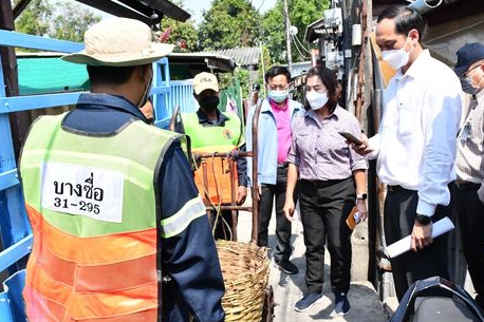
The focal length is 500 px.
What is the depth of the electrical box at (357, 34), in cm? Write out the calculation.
Edge pixels: (356, 23), (356, 45)
Real span ≈ 18.7 cm
Apparent span = 45 − 23 = 22 px
Depth = focal length × real span ÷ apparent span = 500 × 18.7 ÷ 22 = 425.0 cm
